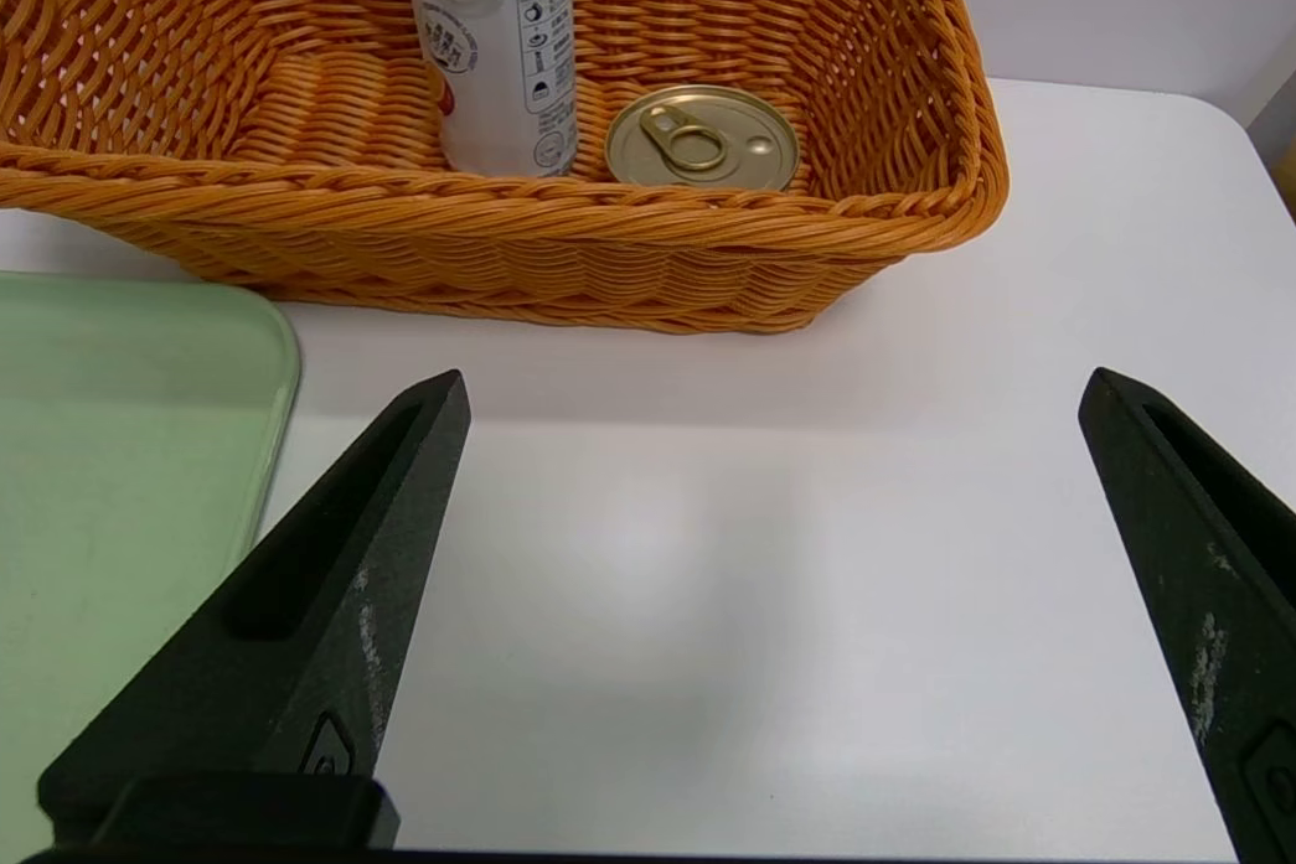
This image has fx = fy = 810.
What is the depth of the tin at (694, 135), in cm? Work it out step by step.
Actual span ≈ 6.7 cm
Edge pixels: (608, 133), (798, 139)
Span in the image = √((798 − 608)² + (139 − 133)²) = 190 px
Distance from the camera = focal length × actual span ÷ span in the image = 810 × 6.7 ÷ 190 = 28.6 cm
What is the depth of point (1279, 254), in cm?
36.3
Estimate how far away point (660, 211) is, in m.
0.208
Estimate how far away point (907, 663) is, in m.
0.247
